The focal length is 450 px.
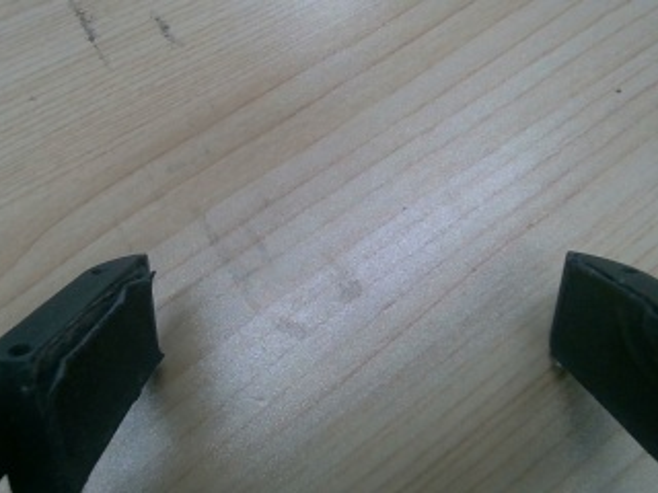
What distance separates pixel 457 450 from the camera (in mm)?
95

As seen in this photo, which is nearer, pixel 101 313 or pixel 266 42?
pixel 101 313

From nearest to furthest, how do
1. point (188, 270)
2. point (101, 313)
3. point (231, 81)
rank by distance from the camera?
point (101, 313) < point (188, 270) < point (231, 81)

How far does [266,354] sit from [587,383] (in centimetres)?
6.4

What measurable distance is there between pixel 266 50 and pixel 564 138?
8.9 centimetres

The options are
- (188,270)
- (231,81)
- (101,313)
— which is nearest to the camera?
(101,313)

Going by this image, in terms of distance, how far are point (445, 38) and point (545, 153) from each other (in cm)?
4.7

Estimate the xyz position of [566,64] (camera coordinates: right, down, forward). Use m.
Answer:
(0.069, -0.053, 0.133)

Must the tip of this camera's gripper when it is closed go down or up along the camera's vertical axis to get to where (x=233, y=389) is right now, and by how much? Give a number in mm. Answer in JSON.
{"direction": "down", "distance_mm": 25}

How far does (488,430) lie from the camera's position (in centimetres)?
9.7

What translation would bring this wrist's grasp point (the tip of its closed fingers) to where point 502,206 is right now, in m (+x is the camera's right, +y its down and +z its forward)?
(0.041, -0.018, 0.002)

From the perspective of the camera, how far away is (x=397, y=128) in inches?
4.90

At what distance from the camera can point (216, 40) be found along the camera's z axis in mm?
137

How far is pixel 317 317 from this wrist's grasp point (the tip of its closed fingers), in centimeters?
1.4

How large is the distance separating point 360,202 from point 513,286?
42mm

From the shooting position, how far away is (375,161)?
0.121m

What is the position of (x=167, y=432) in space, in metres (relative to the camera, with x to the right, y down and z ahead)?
(-0.036, 0.041, 0.096)

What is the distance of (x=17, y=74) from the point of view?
0.434ft

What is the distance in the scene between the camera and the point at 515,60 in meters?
0.133

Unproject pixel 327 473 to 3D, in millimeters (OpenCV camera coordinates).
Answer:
(0, 48, 94)

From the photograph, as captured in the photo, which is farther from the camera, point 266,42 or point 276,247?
point 266,42

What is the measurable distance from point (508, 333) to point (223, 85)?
0.102 m

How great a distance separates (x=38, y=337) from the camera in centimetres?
5.9

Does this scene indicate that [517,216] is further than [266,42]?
No

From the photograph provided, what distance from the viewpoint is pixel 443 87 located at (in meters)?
0.130

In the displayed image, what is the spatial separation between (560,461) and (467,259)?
47 millimetres

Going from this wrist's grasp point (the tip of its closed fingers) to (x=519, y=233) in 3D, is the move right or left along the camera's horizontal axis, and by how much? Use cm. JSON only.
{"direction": "right", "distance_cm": 4.4}
